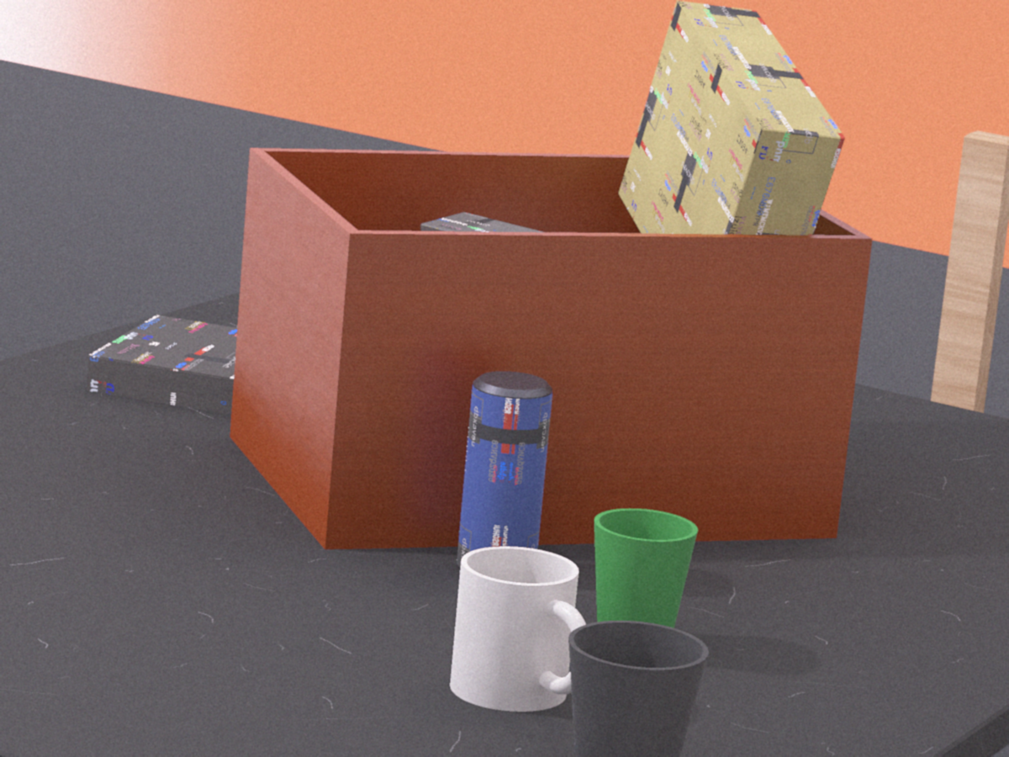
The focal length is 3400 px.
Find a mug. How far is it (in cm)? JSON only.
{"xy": [515, 628], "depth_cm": 202.6}
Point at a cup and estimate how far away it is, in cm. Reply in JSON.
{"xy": [641, 564], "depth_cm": 212.8}
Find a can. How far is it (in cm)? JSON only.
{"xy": [504, 462], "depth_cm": 224.0}
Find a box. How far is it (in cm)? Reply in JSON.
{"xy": [729, 133], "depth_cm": 235.6}
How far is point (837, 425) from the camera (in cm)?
240.3
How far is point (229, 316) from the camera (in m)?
2.878
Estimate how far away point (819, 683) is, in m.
2.134
